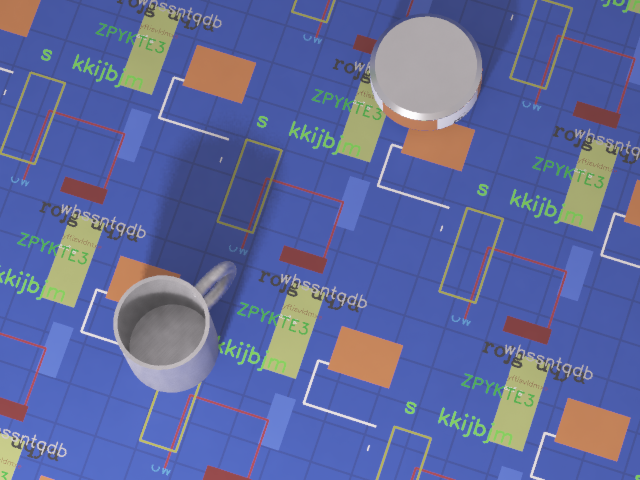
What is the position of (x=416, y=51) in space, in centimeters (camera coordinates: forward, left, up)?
(198.9, -7.3, 14.2)

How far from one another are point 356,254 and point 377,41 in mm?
162

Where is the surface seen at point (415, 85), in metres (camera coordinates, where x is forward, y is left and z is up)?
(1.982, -0.072, 0.116)

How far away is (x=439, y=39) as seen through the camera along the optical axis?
6.531 ft

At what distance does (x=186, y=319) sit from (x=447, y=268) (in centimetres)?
20.0

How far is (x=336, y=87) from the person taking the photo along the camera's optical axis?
2.021m

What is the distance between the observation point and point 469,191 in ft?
6.548

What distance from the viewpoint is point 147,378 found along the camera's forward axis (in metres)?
1.931

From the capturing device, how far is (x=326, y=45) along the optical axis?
6.661 ft

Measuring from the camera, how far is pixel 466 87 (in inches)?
77.96

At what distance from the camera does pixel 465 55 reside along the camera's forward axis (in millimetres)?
1987

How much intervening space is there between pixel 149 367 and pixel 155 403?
83 millimetres

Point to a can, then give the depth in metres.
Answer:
[425,72], 1.984 metres

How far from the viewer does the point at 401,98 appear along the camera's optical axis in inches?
77.96

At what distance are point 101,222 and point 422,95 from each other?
262mm
